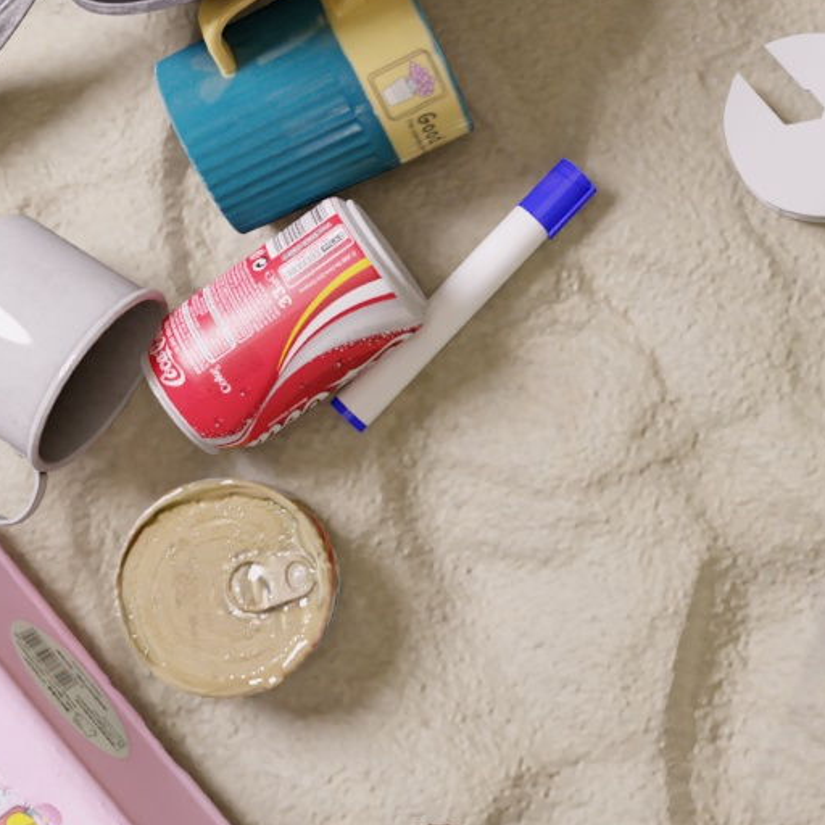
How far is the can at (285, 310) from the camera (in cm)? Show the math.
Edges: (166, 414), (394, 252)
Actual span ≈ 11.2 cm
Apparent span = √((394 − 166)² + (414 − 252)²) = 280 px
Focal length ≈ 1480 px
Distance = focal length × actual span ÷ apparent span = 1480 × 11.2 ÷ 280 = 59.2 cm
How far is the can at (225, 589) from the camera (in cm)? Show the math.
Edges: (112, 588), (336, 588)
Actual span ≈ 9.0 cm
Apparent span = 336 − 112 = 224 px
Distance = focal length × actual span ÷ apparent span = 1480 × 9.0 ÷ 224 = 59.5 cm
